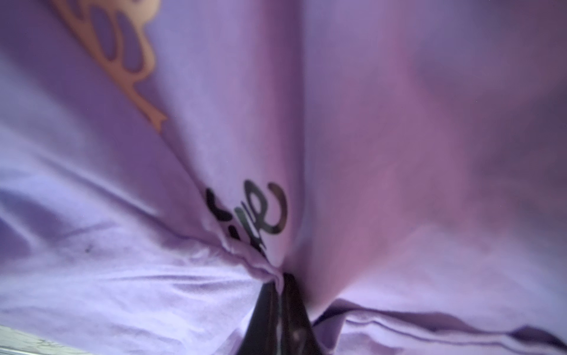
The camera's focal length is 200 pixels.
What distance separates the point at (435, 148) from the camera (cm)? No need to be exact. 7 centimeters
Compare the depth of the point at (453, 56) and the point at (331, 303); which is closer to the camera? the point at (453, 56)
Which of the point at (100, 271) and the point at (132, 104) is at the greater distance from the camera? the point at (100, 271)
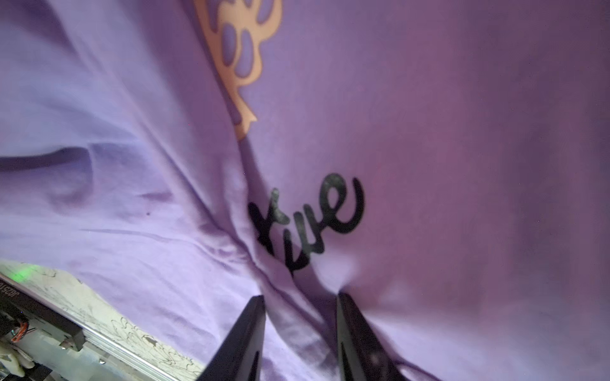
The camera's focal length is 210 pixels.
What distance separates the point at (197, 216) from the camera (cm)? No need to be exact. 8 centimeters
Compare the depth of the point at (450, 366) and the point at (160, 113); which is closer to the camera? the point at (160, 113)
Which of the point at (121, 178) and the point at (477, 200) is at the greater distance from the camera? the point at (121, 178)
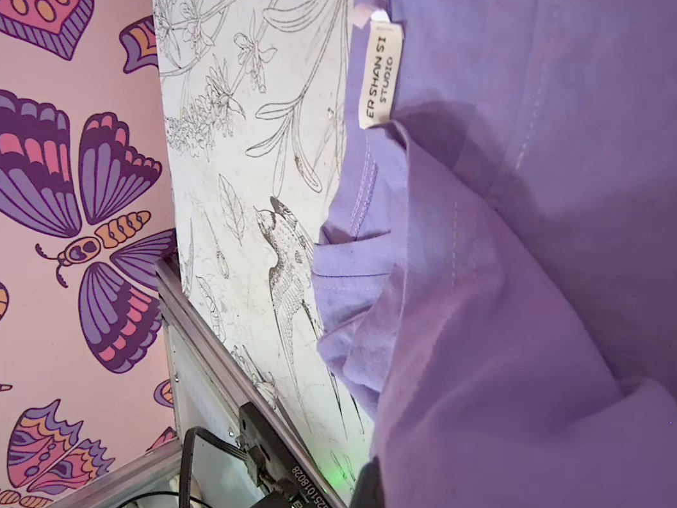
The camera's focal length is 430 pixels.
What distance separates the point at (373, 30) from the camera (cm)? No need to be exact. 17 centimeters
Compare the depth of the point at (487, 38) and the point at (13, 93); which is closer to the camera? the point at (487, 38)
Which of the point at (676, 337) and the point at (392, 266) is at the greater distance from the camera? the point at (392, 266)
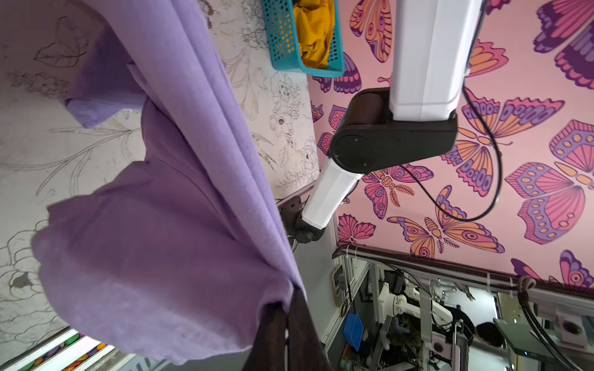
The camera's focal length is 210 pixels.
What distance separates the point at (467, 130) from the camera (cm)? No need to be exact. 51 centimeters
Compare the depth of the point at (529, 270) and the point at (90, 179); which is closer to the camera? the point at (90, 179)
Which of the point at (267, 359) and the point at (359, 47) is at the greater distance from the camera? the point at (359, 47)
